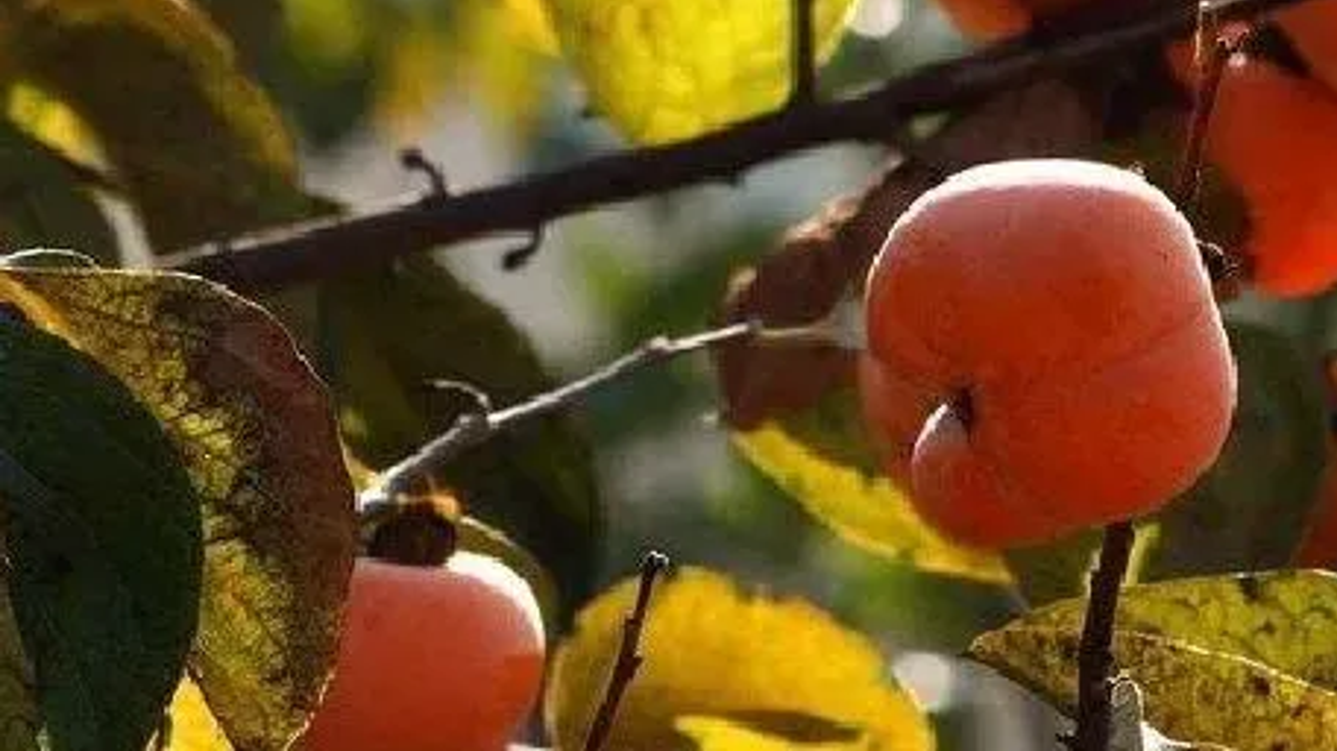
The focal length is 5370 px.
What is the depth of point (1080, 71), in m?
1.036
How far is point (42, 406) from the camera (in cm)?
79.8
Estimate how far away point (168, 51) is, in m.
1.063
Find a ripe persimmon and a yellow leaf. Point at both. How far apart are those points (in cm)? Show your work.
Ripe persimmon: pixel (1042, 350), depth ≈ 81.1 cm
Yellow leaf: pixel (705, 7), depth ≈ 113.6 cm
Difference across the image ≈ 8.4 cm
Depth difference = 113.6 − 81.1 = 32.5 cm
Total distance = √(difference across the image² + depth difference²) = √(8.4² + 32.5²) = 33.6 cm
